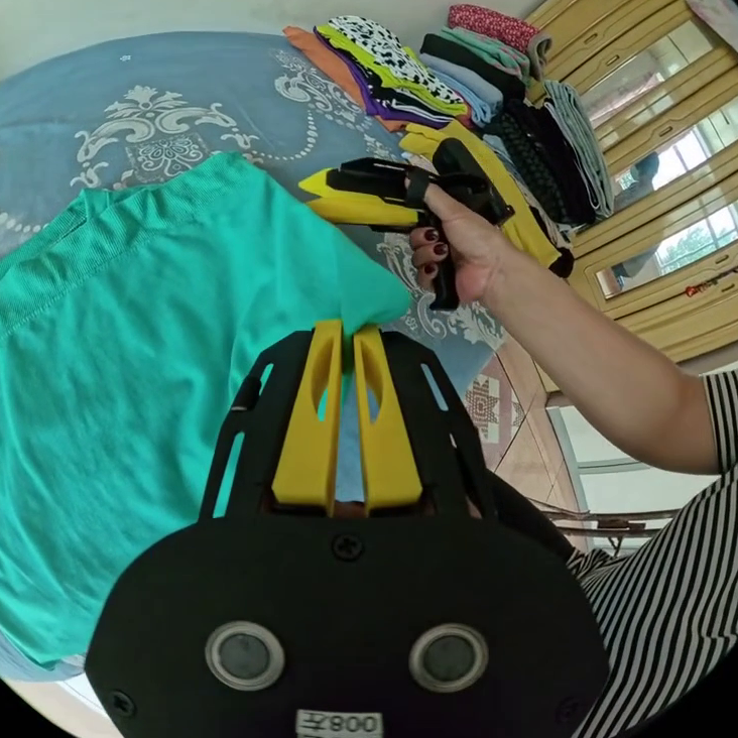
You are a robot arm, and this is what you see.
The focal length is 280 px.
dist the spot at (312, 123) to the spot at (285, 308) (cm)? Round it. 68 cm
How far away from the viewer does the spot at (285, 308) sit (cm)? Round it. 47 cm
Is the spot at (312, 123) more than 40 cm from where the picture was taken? yes
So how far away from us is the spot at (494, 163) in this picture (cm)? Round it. 86 cm
